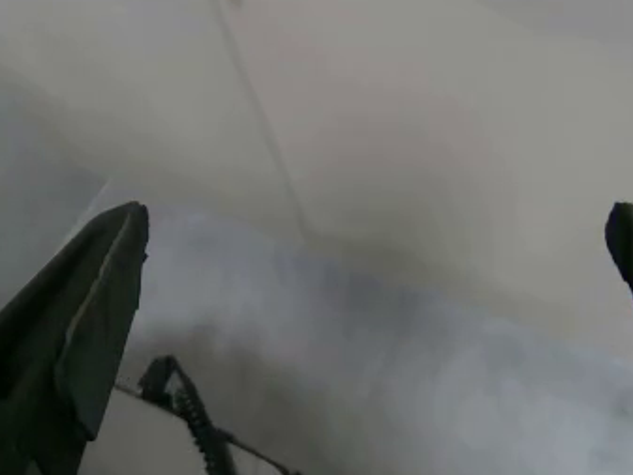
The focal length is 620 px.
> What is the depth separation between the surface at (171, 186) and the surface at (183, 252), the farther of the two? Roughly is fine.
Approximately 155mm.
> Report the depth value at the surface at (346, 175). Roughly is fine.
Approximately 544mm.
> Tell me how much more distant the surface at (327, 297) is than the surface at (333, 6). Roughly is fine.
Approximately 482mm.
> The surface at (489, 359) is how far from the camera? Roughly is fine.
Approximately 770mm.
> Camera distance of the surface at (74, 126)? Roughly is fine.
Approximately 745mm.
